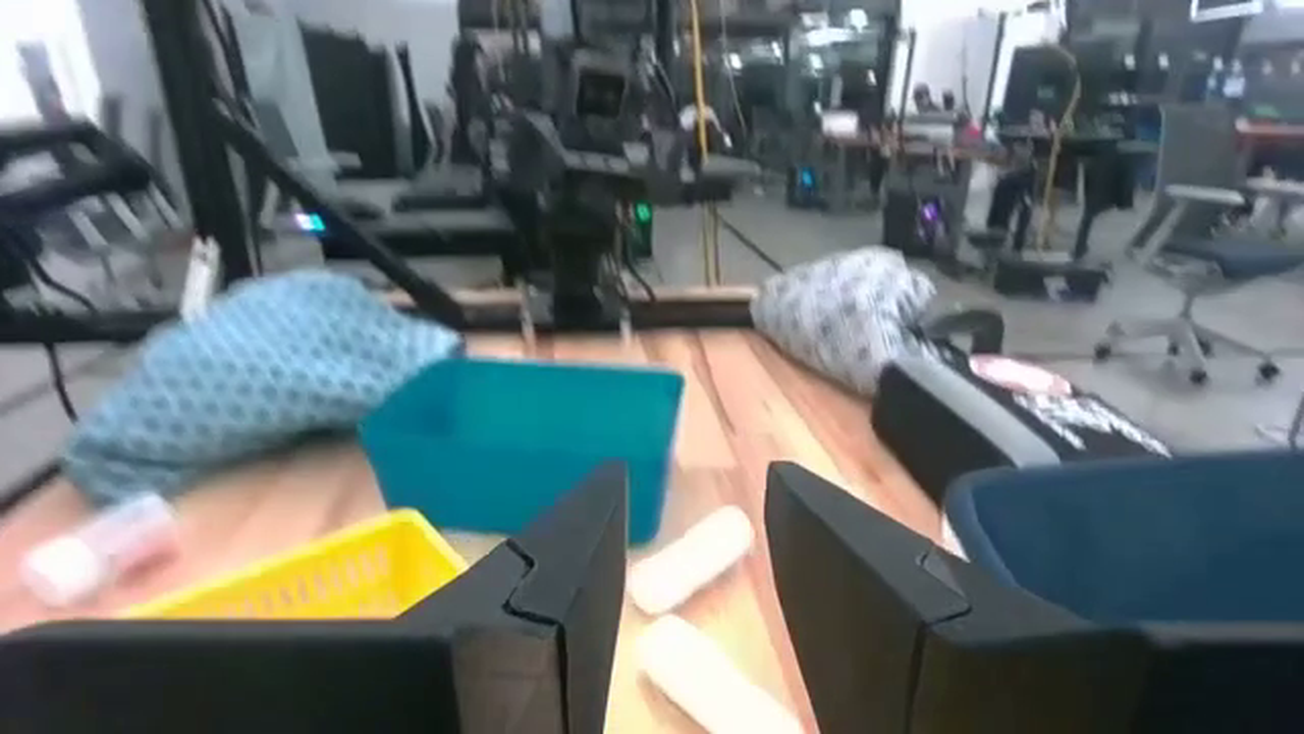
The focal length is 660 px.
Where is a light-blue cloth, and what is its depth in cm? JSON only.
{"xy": [269, 374], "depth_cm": 44.5}
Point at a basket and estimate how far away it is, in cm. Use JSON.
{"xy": [363, 571], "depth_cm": 30.4}
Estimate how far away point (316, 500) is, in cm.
42.6
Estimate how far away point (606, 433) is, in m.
0.48
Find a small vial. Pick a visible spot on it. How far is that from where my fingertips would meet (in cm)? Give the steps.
Where the fingertips would meet: at (711, 484), depth ≈ 10.9 cm
Small vial: at (125, 539), depth ≈ 35.0 cm
Forward = object depth - fingertip depth = 35.0 - 10.9 = 24.1 cm
Right of the fingertips ≈ -29.0 cm
Down from the fingertips ≈ 7.2 cm
Total distance = √(forward² + right² + down²) = √(24.1² + (-29.0)² + 7.2²) = 38.4 cm
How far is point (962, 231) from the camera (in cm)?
456.4
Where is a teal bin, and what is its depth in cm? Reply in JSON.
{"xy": [563, 429], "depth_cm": 48.4}
